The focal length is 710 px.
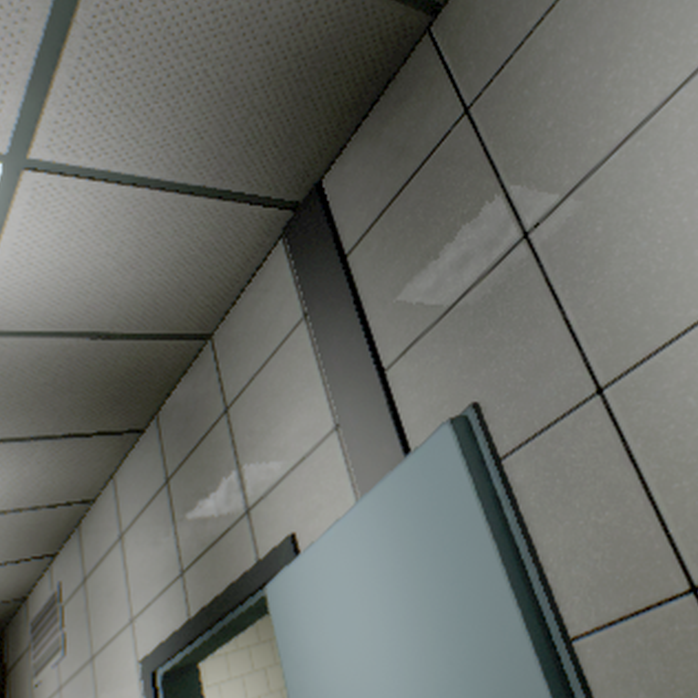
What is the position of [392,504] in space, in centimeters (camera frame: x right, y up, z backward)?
(14, -44, -208)

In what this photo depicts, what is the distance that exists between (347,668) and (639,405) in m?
1.33

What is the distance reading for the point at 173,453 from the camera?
403 centimetres

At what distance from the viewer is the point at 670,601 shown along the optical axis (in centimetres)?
152

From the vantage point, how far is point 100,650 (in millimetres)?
4931

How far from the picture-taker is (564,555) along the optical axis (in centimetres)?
178

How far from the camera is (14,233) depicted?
2.67 metres

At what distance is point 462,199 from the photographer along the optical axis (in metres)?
2.11

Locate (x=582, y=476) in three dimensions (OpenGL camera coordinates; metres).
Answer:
(0.59, -0.32, -1.73)

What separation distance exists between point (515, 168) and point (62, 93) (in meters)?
1.33

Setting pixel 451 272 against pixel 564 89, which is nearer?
pixel 564 89

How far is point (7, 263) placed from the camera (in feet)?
9.21

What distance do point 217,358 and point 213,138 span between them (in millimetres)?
1364

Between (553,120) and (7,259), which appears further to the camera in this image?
(7,259)

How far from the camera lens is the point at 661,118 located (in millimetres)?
1520

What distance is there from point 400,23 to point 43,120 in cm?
111

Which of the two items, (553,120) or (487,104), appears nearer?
(553,120)

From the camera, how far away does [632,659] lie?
1.61 m

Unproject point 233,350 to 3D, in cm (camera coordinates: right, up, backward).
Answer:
(-50, 1, -346)

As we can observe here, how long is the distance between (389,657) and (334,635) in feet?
1.12

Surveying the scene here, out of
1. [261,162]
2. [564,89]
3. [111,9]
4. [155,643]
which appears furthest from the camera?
[155,643]

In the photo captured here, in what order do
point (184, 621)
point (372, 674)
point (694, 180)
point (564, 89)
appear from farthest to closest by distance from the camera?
point (184, 621)
point (372, 674)
point (564, 89)
point (694, 180)

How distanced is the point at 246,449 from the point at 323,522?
687mm
